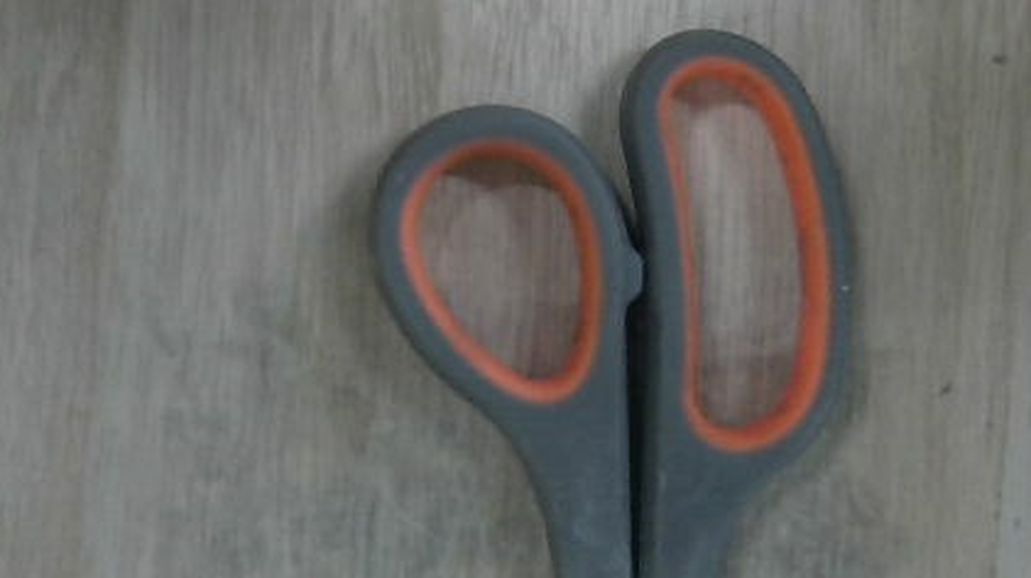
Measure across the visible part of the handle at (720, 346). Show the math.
Real size ≈ 3.5 cm
Opposite edges: (643, 349), (846, 342)
Size in pixels = √((846 - 643)² + (349 - 342)²) = 203 px
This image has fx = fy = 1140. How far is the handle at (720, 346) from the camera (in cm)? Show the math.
Depth = focal length · real size / size in pixels = 1140 · 3.5 / 203 = 19.7 cm
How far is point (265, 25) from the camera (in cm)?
18.5
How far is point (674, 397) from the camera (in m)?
0.182
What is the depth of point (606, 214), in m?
0.182
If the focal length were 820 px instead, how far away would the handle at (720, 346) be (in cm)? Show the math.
Depth = focal length · real size / size in pixels = 820 · 3.5 / 203 = 14.1 cm
